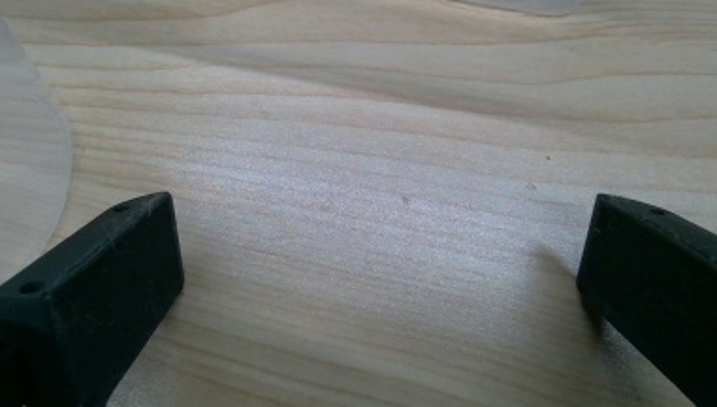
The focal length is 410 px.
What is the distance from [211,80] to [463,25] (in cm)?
8.1

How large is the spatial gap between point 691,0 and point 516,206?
0.10 m

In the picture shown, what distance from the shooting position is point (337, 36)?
0.13m

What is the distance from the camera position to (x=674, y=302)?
68 mm

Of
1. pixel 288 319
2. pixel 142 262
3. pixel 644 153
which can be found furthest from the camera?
pixel 644 153

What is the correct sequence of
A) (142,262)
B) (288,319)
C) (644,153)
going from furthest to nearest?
(644,153) > (288,319) > (142,262)

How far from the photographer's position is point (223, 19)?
0.421 feet

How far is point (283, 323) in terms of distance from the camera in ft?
0.30

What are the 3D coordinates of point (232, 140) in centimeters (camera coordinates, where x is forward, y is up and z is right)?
(11.1, 1.7, -3.5)

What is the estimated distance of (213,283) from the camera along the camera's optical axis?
0.10 metres

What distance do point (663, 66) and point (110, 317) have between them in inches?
6.19

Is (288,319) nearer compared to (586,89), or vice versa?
(288,319)

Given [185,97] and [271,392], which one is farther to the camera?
[185,97]

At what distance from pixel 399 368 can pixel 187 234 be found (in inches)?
2.34

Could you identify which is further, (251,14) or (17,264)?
(251,14)

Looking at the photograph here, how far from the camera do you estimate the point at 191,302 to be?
0.09 m

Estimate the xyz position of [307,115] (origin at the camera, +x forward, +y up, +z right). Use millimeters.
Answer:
(115, 25, -14)

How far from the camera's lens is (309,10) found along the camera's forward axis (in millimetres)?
131

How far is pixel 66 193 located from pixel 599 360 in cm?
13.4

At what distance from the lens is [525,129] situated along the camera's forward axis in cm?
11.5

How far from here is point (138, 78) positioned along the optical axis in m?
0.12

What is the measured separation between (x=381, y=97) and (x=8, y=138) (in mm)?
105

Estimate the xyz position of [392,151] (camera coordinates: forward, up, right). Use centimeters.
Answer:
(11.1, 1.4, 0.9)
